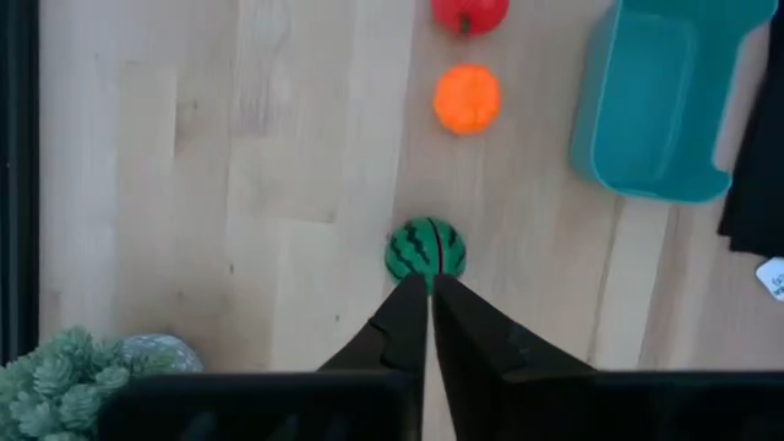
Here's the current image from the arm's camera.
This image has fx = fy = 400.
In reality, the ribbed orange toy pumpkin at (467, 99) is 5 centimetres wide.
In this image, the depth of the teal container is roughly 32 centimetres.
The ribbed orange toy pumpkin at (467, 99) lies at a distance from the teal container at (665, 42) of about 18 centimetres.
